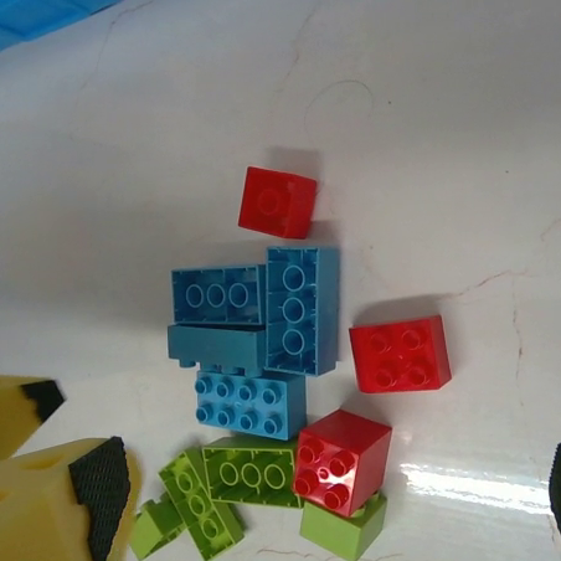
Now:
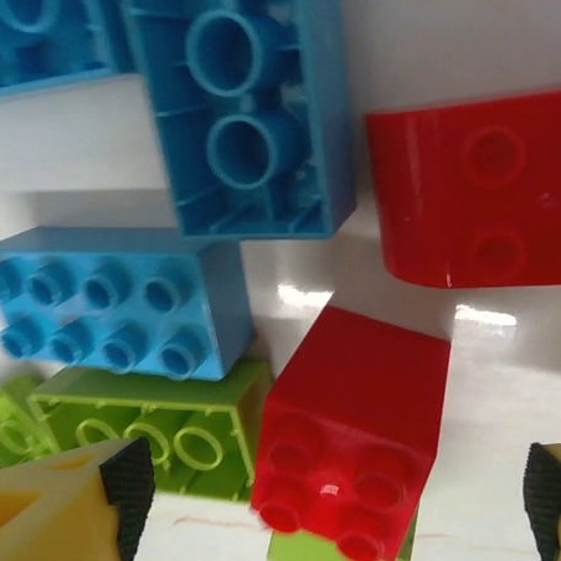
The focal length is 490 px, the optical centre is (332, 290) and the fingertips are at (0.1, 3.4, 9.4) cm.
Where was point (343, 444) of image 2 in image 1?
[327, 452]
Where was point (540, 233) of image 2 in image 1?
[395, 371]
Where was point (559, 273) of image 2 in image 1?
[403, 386]
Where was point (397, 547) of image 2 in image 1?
[346, 500]
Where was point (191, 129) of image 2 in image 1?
[279, 332]
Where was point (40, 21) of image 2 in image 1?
[242, 304]
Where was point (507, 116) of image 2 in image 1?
[379, 330]
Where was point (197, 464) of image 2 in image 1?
[273, 485]
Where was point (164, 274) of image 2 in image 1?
[271, 388]
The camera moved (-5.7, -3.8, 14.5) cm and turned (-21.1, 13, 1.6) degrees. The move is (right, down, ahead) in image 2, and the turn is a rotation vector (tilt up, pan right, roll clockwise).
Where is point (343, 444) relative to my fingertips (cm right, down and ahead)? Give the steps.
Match in image 1: (327, 452)
Lens distortion: small
Without the rotation = (327, 452) rotated by (21.1, -13, -1.6) degrees = (217, 269)
Disparity in y = 269 − 444 = -175 px
Pixels from centre = 269 − 290 = -21 px
Depth = (focal length × move down − pixels from centre × move ahead) / disparity = (490 × (-3.8) − (-21) × 14.5) / (-175) = (-1862 − (-304.5)) / (-175) = -1557.5 / (-175) = 8.9 cm
Right of the camera = (x − centre x) × depth / focal length = (343 − 332) × 8.9 / 490 = 0.2 cm
Down from the camera = (y − centre y) × depth / focal length = (444 − 290) × 8.9 / 490 = 2.8 cm
Offset = (right, down, depth) − fingertips = (0.2, 2.8, 8.9) − (0.1, 3.4, 9.4) = (0.1, -0.6, -0.5) cm
Between the fingers? yes
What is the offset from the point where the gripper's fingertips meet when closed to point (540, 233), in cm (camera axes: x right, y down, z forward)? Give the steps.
Match in image 1: (395, 371)
Lens distortion: small
Without the rotation = (395, 371) rotated by (21.1, -13, -1.6) degrees = (282, 187)
Disparity in x = 282 − 540 = -258 px
Pixels from centre = 282 − 332 = -50 px
Depth = (focal length × move right − pixels from centre × move ahead) / disparity = (490 × (-5.7) − (-50) × 14.5) / (-258) = (-2793 − (-725)) / (-258) = -2068 / (-258) = 8.0 cm
Right of the camera = (x − centre x) × depth / focal length = (540 − 332) × 8.0 / 490 = 3.4 cm
Down from the camera = (y − centre y) × depth / focal length = (233 − 290) × 8.0 / 490 = -0.9 cm
Offset = (right, down, depth) − fingertips = (3.4, -0.9, 8.0) − (0.1, 3.4, 9.4) = (3.3, -4.3, -1.4) cm
Between the fingers? no
